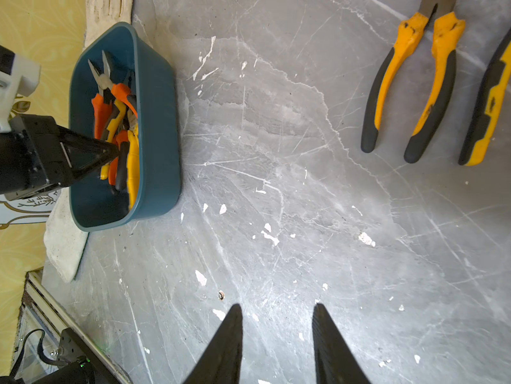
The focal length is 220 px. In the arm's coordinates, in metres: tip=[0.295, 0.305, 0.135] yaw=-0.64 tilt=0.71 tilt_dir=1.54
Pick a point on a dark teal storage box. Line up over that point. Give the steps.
Dark teal storage box: pixel (99, 210)
Going straight down, the gripper lands at: (332, 262)
Gap right in the picture ≈ -0.308 m
Gap up in the picture ≈ 0.047 m
Picture right, in the arm's axes = (cos(yaw), sin(yaw)) = (cos(-0.64), sin(-0.64)) = (0.802, -0.597)
Picture up, in the arm's axes = (-sin(yaw), cos(yaw)) = (0.597, 0.802)
Move = gap right × picture right + gap up × picture up = -0.308 × (0.802, -0.597) + 0.047 × (0.597, 0.802) = (-0.219, 0.222) m
Goal = tip + move = (0.295, 0.305) + (-0.219, 0.222) = (0.076, 0.527) m
Distance to move = √((-0.219)² + 0.222²) = 0.312 m
Lined up to begin with (within 0.02 m)? 0.312 ≥ 0.02, so no
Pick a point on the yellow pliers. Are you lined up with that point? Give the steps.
Yellow pliers: pixel (448, 26)
Going straight down, the gripper lands at: (332, 262)
Gap right in the picture ≈ 0.095 m
Gap up in the picture ≈ 0.177 m
Picture right, in the arm's axes = (cos(yaw), sin(yaw)) = (cos(-0.64), sin(-0.64)) = (0.802, -0.597)
Picture up, in the arm's axes = (-sin(yaw), cos(yaw)) = (0.597, 0.802)
Move = gap right × picture right + gap up × picture up = 0.095 × (0.802, -0.597) + 0.177 × (0.597, 0.802) = (0.182, 0.085) m
Goal = tip + move = (0.295, 0.305) + (0.182, 0.085) = (0.477, 0.390) m
Distance to move = √(0.182² + 0.085²) = 0.201 m
Lined up (within 0.02 m)? 0.201 ≥ 0.02, so no
